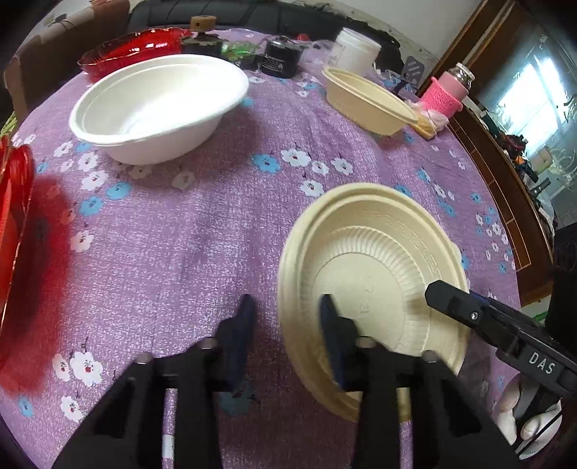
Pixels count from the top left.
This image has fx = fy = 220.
The depth at the black jar at column 280, row 59 is nine inches.
In this photo, of the cream bowl at column 368, row 97 and point column 194, row 187, the more distant one is the cream bowl at column 368, row 97.
In camera coordinates, the cream ribbed plate at column 375, row 267 has a depth of six inches.
Comparing the pink-sleeved bottle at column 447, row 90 and the white bowl at column 158, row 104, the more distant object is the pink-sleeved bottle.
By my estimate, point column 319, row 54 is fourteen inches from the camera.
Along the camera's viewing axis, point column 182, row 140 is five inches out.
From where the picture was taken, point column 321, row 224 is about five inches away.
The distance from the camera to point column 229, row 304 is five inches.
